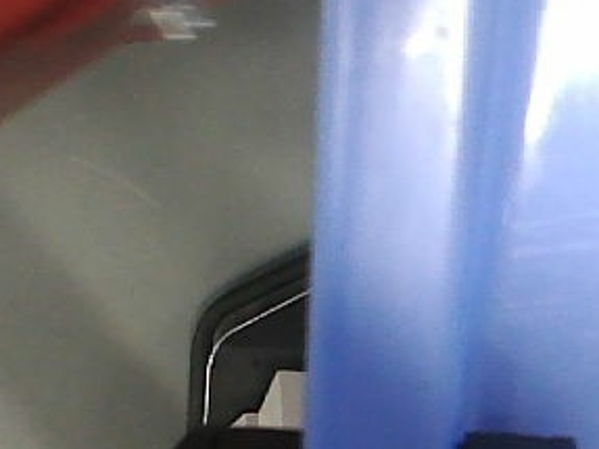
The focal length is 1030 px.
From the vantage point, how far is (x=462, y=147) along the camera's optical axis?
3.73 inches

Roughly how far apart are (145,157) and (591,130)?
0.85 metres

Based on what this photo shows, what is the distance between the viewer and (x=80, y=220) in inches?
38.54

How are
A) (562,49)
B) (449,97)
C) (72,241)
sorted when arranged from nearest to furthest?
(449,97), (562,49), (72,241)

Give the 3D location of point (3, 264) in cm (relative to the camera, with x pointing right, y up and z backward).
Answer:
(-27.5, -3.8, -97.8)

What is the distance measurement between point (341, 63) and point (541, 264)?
43mm

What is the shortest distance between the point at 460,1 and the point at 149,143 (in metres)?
0.88

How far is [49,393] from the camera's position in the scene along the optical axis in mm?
987

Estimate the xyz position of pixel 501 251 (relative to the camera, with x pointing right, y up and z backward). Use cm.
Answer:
(2.5, -0.3, -12.4)

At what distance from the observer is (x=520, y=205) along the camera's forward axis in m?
0.12

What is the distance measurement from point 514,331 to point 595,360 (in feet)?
0.04

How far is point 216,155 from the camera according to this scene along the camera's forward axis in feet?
3.22

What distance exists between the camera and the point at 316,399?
0.09 meters

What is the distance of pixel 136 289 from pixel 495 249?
876 mm

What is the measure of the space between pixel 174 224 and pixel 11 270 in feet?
0.51

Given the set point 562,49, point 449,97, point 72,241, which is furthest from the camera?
point 72,241

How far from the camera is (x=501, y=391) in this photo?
127mm

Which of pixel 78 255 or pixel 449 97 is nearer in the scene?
pixel 449 97

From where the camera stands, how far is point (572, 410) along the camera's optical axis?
12.5 cm

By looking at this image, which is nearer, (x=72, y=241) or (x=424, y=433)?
(x=424, y=433)

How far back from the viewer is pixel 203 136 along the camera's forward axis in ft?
3.20

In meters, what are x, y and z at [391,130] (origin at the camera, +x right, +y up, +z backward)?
(0.008, 0.008, -0.092)
